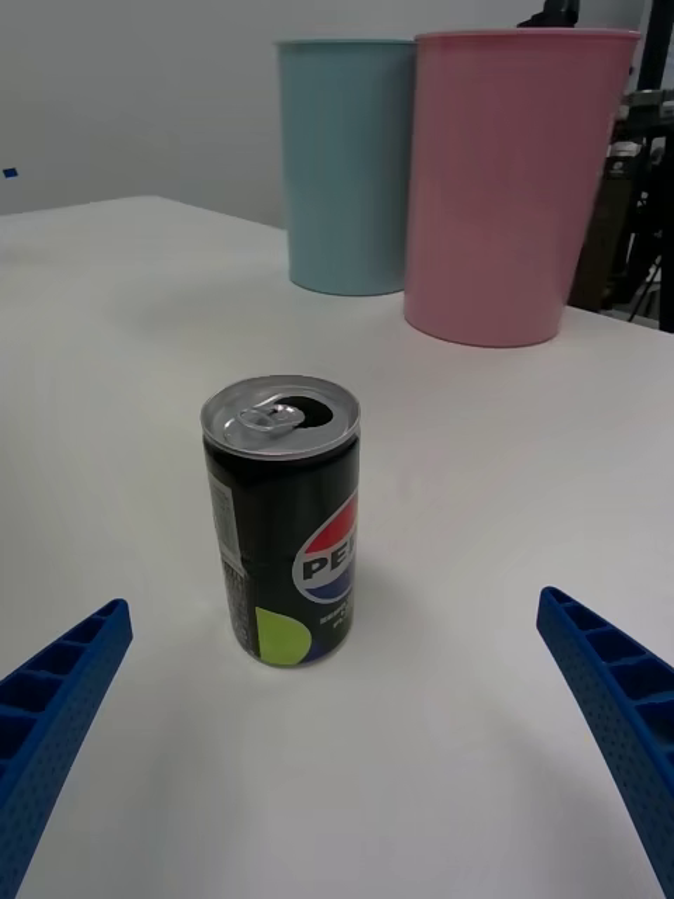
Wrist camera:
Quick check: width of the can? (in inches) Tell me briefly.
=> The estimated width of the can is 1.9 inches.
Estimate the physical length of the can from the picture. (in inches) Tell me briefly.
=> Judging from the image, the can is about 4.4 inches long.
